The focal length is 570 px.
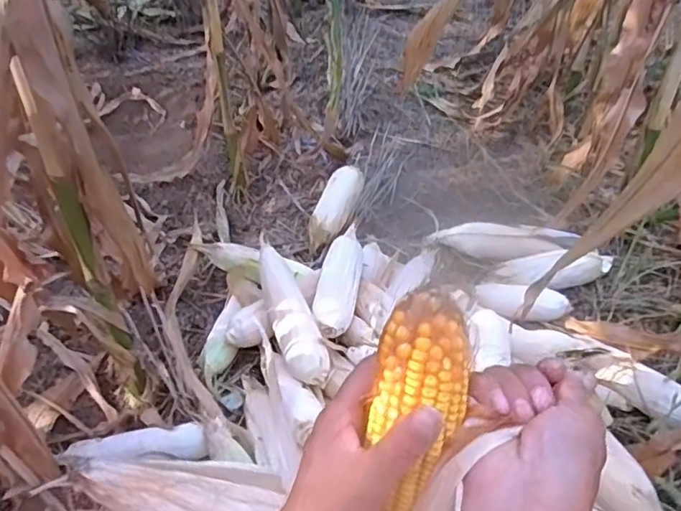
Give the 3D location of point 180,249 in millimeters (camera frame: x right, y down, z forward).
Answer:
(-323, -12, 1159)

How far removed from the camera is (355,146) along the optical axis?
139.0 cm

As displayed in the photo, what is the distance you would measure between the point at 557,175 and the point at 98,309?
3.032ft

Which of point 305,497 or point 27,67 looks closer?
point 305,497

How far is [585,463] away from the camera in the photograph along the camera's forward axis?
29.7 cm

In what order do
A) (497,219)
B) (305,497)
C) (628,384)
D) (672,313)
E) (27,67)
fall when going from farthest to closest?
(497,219) > (672,313) > (628,384) > (27,67) > (305,497)

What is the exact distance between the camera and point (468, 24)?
1910 mm

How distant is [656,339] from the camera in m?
0.82

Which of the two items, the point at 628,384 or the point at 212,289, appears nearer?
the point at 628,384

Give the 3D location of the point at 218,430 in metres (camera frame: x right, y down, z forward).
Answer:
(-0.166, 0.238, 0.781)

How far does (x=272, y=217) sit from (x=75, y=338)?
1.476 feet

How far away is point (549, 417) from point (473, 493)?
6.0 centimetres

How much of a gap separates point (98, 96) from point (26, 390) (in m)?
0.94

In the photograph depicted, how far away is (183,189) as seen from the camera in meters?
1.28

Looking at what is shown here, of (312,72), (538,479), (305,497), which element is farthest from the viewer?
(312,72)

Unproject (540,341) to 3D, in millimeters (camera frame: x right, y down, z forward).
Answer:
(295, 128, 848)

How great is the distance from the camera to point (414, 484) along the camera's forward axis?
32.6 cm

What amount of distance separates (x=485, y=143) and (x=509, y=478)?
1252 millimetres

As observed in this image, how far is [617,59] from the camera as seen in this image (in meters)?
1.01

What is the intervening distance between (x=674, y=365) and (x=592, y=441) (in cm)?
71.4

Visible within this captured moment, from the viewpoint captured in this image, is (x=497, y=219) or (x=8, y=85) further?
(x=497, y=219)

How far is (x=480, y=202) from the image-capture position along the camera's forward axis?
1250 millimetres

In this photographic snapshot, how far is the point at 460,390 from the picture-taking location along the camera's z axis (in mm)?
316
